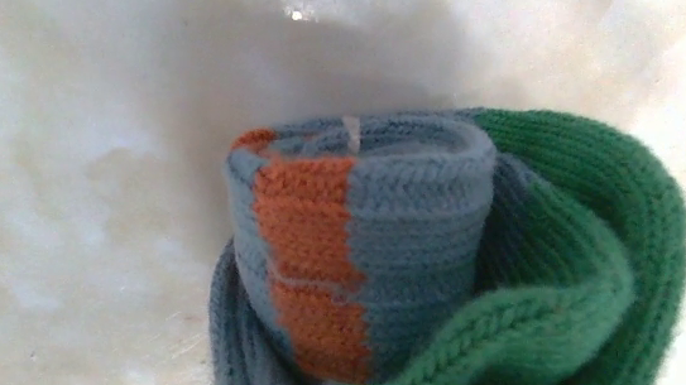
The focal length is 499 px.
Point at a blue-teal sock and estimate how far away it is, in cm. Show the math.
Pixel: (427, 237)
Endpoints: (212, 320), (678, 305)
Span in the image = √((678 - 212)² + (320 - 305)²) = 466 px
Real span ≈ 6.2 cm
Depth = focal length × real span / span in the image = 499 × 6.2 / 466 = 6.6 cm
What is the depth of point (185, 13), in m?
0.065
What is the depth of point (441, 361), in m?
0.058
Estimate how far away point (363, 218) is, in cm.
6.0
